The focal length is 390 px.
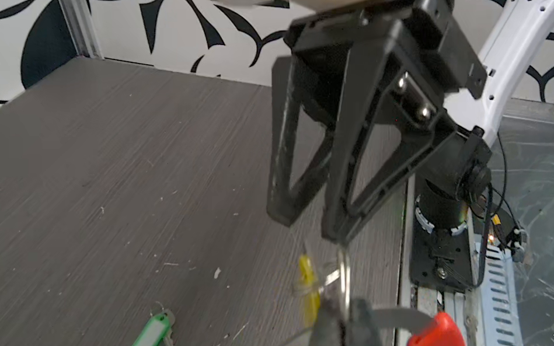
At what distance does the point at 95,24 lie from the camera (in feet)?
2.950

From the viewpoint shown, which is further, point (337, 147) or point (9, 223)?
point (9, 223)

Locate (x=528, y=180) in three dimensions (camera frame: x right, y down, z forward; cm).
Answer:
(37.5, 1.2, 54.3)

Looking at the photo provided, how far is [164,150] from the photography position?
2.151 feet

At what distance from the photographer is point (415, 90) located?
169 millimetres

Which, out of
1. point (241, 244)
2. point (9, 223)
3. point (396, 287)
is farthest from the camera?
point (9, 223)

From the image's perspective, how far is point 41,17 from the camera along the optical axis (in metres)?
0.827

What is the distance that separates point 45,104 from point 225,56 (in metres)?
0.330

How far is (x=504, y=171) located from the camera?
21.77 inches

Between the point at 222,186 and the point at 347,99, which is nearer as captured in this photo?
the point at 347,99

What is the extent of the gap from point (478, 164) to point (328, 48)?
0.989 feet

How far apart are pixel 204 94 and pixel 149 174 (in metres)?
0.205

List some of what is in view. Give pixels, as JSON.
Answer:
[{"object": "stiff keyring", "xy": [345, 277]}]

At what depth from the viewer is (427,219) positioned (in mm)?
490

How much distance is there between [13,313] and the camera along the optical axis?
19.33 inches

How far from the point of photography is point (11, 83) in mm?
808

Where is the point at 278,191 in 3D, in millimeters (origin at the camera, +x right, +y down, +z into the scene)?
(2, 7, 198)

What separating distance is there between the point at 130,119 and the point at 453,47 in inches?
25.28
